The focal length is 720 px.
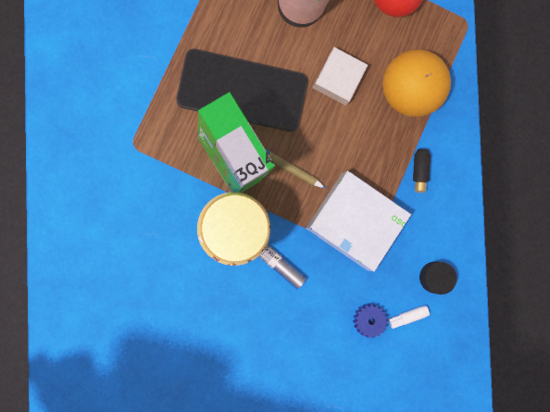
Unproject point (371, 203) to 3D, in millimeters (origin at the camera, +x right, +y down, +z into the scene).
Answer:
(113, -3, 841)

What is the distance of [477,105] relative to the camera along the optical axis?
2.959ft

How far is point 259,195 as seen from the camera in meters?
0.86

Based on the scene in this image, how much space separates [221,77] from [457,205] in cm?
32.9

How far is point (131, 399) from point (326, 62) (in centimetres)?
45.7

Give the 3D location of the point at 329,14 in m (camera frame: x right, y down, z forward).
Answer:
(0.067, -0.236, 0.884)

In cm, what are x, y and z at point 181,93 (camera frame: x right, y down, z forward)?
(-11.1, -13.3, 85.2)

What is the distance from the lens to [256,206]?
2.334ft

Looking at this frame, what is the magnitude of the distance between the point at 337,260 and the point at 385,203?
0.09m

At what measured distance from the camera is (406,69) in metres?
0.82

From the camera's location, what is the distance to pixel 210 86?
2.808ft

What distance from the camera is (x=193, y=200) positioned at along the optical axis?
33.79 inches

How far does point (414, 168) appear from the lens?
0.87 meters

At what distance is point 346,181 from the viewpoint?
839 mm

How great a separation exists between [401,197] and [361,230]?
82 mm

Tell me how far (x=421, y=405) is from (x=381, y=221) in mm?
233

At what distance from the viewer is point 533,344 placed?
6.116 feet

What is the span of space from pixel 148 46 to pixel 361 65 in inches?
10.07
